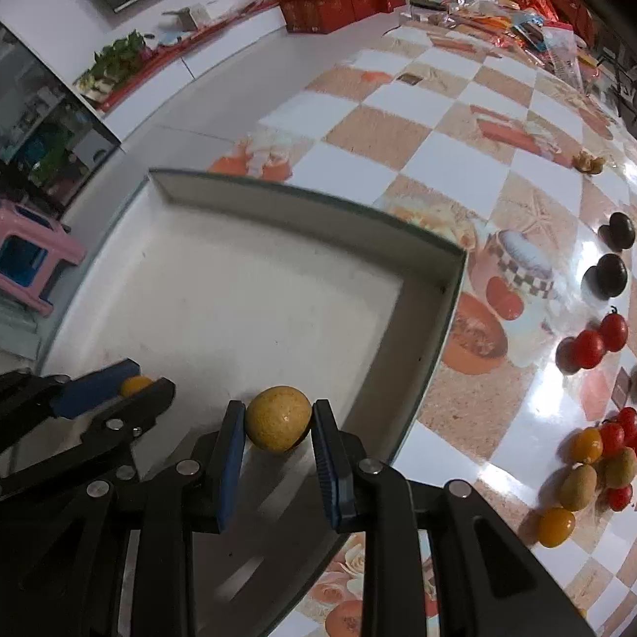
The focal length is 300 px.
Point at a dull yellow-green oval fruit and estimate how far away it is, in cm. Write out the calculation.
Location: (280, 412)
Edges: (266, 450), (287, 386)
Apparent size = √((287 − 266)² + (450 − 386)²) = 67 px
True size ≈ 2.6 cm
Depth = focal length × true size ÷ apparent size = 300 × 2.6 ÷ 67 = 11.6 cm
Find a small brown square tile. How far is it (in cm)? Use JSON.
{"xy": [386, 138], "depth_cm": 17.8}
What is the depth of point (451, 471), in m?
0.120
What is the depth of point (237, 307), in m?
0.168
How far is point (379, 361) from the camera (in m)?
0.142
